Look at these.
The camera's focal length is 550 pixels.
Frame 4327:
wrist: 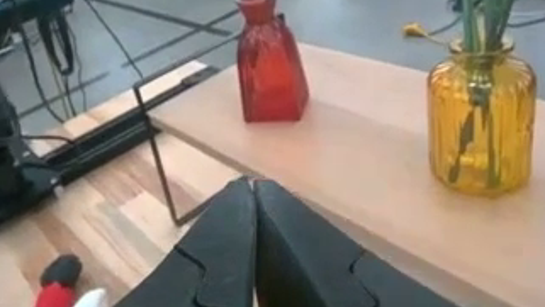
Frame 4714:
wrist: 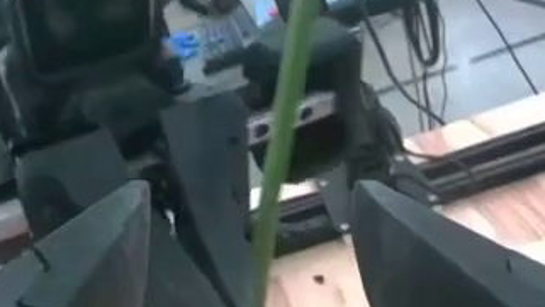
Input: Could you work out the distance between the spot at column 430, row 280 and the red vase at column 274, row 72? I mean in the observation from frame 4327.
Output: roughly 21.5 cm
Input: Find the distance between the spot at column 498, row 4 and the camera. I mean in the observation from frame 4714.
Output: 377.4 cm.
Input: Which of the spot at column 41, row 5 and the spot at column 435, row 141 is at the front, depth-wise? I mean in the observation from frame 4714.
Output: The spot at column 41, row 5 is closer.
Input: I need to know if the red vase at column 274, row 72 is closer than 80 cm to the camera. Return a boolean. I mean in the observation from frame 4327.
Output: True
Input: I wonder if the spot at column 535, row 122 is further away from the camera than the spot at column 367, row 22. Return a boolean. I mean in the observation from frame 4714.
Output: False
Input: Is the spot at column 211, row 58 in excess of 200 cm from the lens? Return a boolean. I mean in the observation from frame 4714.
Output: False
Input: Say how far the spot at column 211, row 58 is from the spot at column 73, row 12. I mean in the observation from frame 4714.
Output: My estimate is 114.0 cm.
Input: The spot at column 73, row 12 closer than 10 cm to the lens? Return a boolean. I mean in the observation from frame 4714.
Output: False
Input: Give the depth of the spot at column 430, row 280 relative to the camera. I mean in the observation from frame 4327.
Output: Depth: 34.7 cm.
